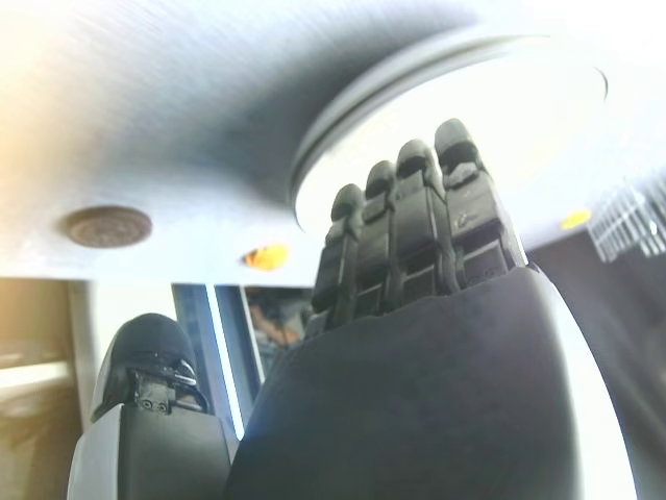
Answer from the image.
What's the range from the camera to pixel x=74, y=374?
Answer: 586 millimeters.
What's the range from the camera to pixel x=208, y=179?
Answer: 217 millimeters.
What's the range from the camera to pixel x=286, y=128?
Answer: 196 millimeters.
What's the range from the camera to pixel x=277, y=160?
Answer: 220 millimeters.
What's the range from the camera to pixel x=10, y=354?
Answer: 532 millimeters.
